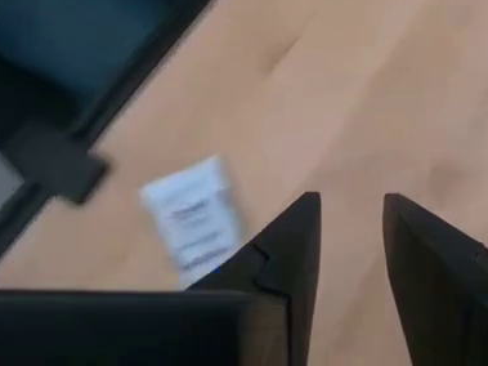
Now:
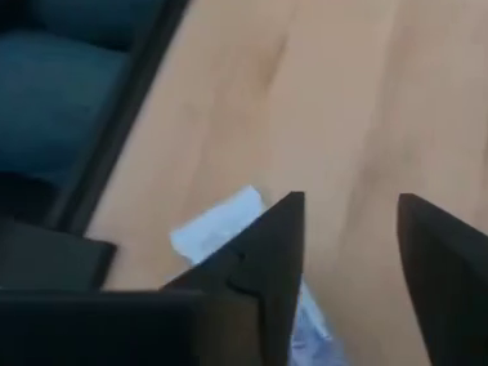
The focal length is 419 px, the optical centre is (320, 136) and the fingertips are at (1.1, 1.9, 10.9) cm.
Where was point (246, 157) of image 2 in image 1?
[227, 133]
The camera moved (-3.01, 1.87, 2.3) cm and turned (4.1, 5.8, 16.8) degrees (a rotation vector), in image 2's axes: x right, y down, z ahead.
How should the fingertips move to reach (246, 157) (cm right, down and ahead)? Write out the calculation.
In image 1: (227, 133)
Lens distortion: small
With the camera's turn undone = (227, 133) rotated by (-4.1, -5.8, -16.8) degrees = (189, 197)
Parallax in x = 189 − 246 = -57 px
Pixels from centre = 189 − 320 = -131 px
Depth = (focal length × move right − pixels from centre × move ahead) / parallax = (419 × (-3.01) − (-131) × 2.3) / (-57) = (-1261.19 − (-301.3)) / (-57) = -959.89 / (-57) = 16.8 cm
Right of the camera = (x − centre x) × depth / focal length = (246 − 320) × 16.8 / 419 = -3.0 cm
Down from the camera = (y − centre y) × depth / focal length = (157 − 136) × 16.8 / 419 = 0.8 cm
Offset = (right, down, depth) − fingertips = (-3.0, 0.8, 16.8) − (1.1, 1.9, 10.9) = (-4.1, -1.1, 5.9) cm
Between the fingers? no
